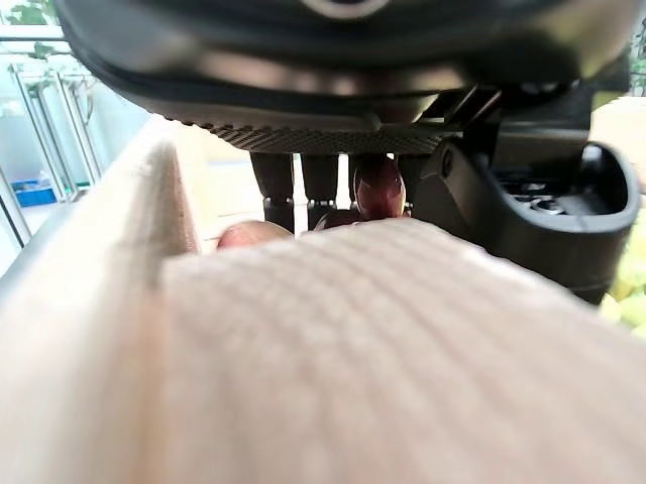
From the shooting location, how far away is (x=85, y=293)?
61 mm

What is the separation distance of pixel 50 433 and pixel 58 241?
46 mm

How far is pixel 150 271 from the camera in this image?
0.07 m

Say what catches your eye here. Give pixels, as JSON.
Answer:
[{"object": "purple grape", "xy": [379, 186]}, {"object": "crate wall", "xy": [333, 343]}]

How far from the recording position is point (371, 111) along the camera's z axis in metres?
0.06

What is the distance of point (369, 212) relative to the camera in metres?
0.11

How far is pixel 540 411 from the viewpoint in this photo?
0.166 ft

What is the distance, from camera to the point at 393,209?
10.8 cm

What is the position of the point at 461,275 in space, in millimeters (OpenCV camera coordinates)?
(24, 5, 60)

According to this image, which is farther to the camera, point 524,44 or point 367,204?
point 367,204

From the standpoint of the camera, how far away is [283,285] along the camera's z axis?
6.1 centimetres

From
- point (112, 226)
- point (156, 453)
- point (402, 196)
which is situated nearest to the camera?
point (156, 453)

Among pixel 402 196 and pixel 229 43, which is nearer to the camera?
pixel 229 43

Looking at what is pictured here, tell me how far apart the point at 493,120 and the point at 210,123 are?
0.06 m

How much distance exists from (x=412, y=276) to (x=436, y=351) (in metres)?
0.01

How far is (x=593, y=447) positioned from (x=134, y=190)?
117 mm

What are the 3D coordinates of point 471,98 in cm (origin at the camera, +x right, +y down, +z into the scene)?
(2.6, -3.1, 6.1)

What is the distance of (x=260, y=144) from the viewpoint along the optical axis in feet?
0.29
